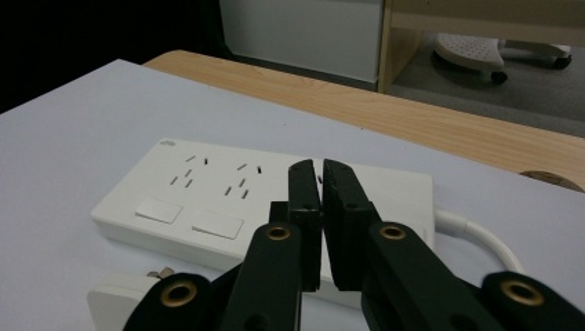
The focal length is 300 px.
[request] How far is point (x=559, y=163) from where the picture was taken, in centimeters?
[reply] Point (x=559, y=163) sits about 24.6 cm away.
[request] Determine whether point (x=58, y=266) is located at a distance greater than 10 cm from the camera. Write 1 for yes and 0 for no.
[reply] 1
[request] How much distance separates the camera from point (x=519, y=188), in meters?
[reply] It's roughly 0.206 m from the lens.
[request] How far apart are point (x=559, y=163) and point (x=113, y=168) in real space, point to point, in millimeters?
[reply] My estimate is 383 mm.
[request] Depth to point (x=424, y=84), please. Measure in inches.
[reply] Roughly 58.0 in.
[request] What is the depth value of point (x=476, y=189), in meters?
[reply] The camera is 0.209 m from point (x=476, y=189).
